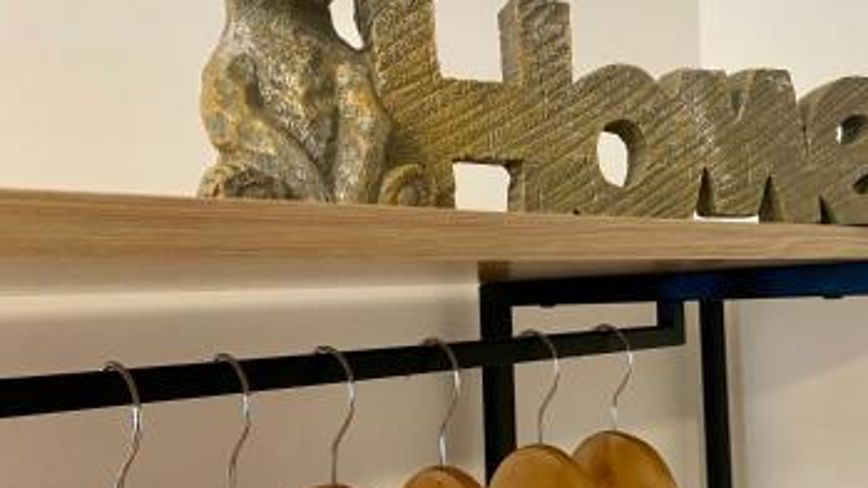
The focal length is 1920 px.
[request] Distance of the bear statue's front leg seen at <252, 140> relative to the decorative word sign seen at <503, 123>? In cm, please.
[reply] The actual distance between the decorative word sign seen at <503, 123> and the bear statue's front leg seen at <252, 140> is close to 11.2 centimeters.
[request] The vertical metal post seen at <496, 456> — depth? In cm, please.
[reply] The vertical metal post seen at <496, 456> sits 115.8 centimeters from the camera.
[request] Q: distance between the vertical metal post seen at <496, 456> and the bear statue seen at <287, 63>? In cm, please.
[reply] The distance separating the vertical metal post seen at <496, 456> and the bear statue seen at <287, 63> is roughly 40.9 centimeters.
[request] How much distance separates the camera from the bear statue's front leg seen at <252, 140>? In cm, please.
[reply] The camera sees the bear statue's front leg seen at <252, 140> at a depth of 79.0 centimeters.
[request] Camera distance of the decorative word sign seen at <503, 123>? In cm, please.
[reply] The distance from the camera to the decorative word sign seen at <503, 123> is 83.8 centimeters.
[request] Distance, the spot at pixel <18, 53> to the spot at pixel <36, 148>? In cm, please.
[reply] distance from the spot at pixel <18, 53> to the spot at pixel <36, 148> is roughly 4.8 centimeters
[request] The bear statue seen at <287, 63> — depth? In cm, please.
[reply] The bear statue seen at <287, 63> appears at a camera distance of 80.4 centimeters.
